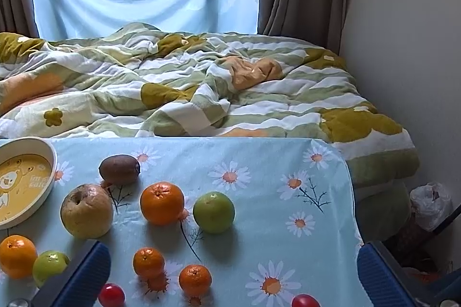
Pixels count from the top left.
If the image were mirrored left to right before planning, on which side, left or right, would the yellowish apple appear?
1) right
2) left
1

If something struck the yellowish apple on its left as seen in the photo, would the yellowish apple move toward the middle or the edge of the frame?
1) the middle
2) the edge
1

